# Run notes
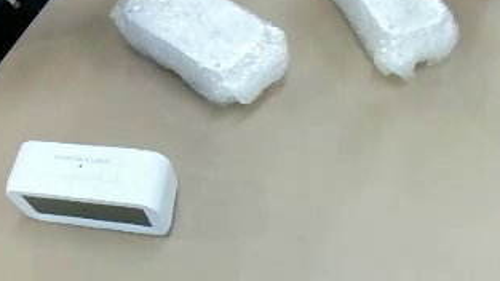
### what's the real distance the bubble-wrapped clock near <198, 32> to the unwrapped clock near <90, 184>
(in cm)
approx 17.6 centimeters

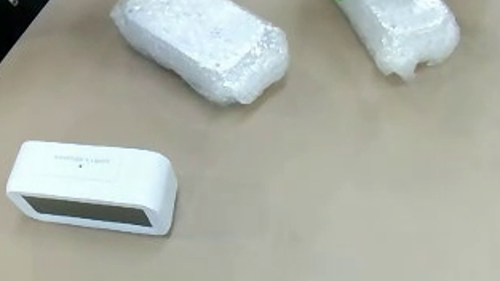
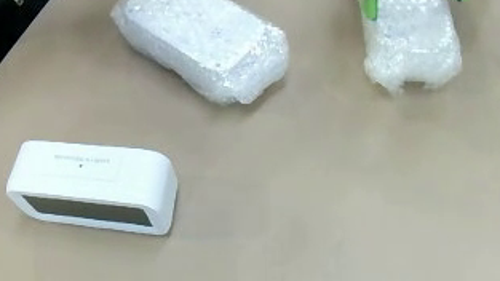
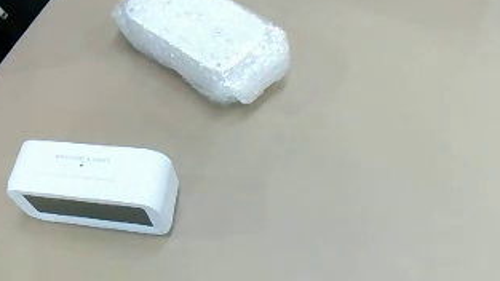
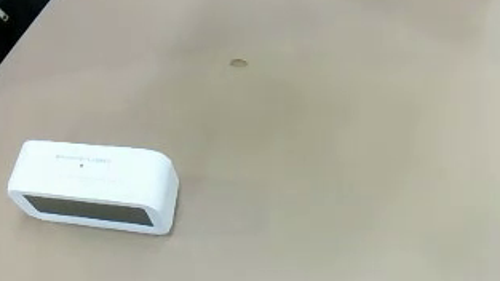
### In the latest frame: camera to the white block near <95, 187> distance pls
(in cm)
Maybe 45.0 centimeters.

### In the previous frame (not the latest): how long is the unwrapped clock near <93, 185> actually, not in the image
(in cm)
About 14.1 centimeters.

